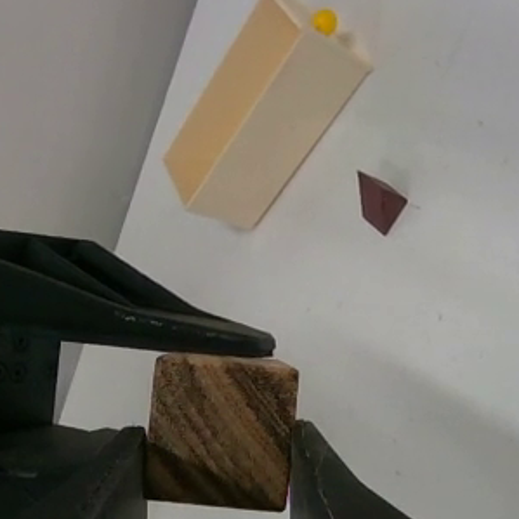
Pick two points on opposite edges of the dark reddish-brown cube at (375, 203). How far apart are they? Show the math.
Physical size ≈ 3.2 cm
Edges: (359, 193), (398, 217)
Size in pixels = sqrt((398 - 359)^2 + (217 - 193)^2) = 46 px
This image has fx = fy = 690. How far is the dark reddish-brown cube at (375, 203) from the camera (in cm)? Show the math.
Depth = focal length * physical size / size in pixels = 690 * 3.2 / 46 = 48.0 cm
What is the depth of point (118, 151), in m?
0.836
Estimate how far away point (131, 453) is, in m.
0.123
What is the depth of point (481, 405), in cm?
39.8
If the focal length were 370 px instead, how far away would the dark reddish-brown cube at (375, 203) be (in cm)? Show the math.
Depth = focal length * physical size / size in pixels = 370 * 3.2 / 46 = 25.7 cm
